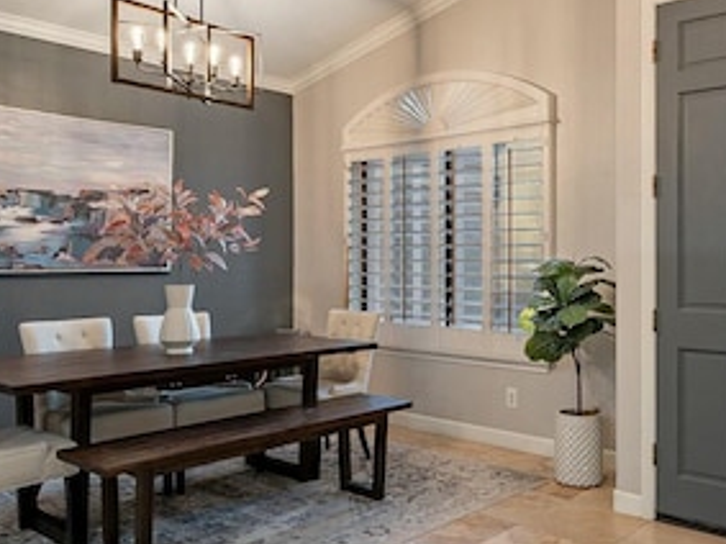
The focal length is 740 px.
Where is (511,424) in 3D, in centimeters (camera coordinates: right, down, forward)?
(103, 103, 493)

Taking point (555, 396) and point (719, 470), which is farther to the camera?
point (555, 396)

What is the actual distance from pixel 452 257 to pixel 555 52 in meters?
1.56

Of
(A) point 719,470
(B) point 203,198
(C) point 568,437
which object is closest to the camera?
(A) point 719,470

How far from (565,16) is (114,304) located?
3665 mm

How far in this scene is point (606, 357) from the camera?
14.3ft

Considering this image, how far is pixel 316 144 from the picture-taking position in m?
6.30

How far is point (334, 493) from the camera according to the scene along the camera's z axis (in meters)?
4.15

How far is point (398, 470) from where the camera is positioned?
14.9ft

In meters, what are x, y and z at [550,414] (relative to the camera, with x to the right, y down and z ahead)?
(1.24, 0.93, 4.71)

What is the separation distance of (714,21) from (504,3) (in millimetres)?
1890

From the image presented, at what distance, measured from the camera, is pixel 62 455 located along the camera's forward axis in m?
3.30

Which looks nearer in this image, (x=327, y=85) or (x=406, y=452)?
(x=406, y=452)

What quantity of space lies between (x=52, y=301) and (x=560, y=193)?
3429 mm

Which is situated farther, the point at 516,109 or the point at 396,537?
the point at 516,109

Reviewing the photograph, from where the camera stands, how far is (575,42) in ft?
14.7

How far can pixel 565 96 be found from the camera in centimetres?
453

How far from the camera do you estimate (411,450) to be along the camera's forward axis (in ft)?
16.4

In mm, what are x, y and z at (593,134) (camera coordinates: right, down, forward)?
(1437, -846, 4385)

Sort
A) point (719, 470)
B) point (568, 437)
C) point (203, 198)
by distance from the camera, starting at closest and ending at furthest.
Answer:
point (719, 470) → point (568, 437) → point (203, 198)

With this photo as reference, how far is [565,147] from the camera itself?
454cm

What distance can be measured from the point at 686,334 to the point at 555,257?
1298 millimetres

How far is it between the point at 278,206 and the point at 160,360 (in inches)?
112
